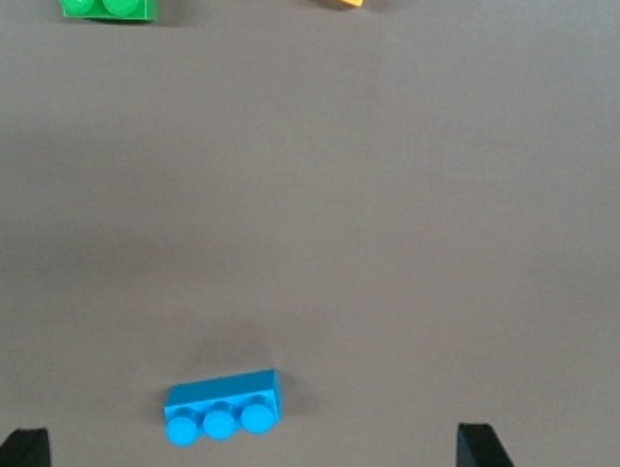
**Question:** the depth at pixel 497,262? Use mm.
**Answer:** Approximately 589 millimeters.

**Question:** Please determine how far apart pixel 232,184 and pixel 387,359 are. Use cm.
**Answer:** They're about 20.6 centimeters apart.

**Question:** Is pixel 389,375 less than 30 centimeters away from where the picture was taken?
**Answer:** no

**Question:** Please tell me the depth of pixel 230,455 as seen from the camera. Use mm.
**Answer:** Looks like 638 millimeters.

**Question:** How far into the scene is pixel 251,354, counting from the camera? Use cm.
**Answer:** 61.0 centimeters from the camera.

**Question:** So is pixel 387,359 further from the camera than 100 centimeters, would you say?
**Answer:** no

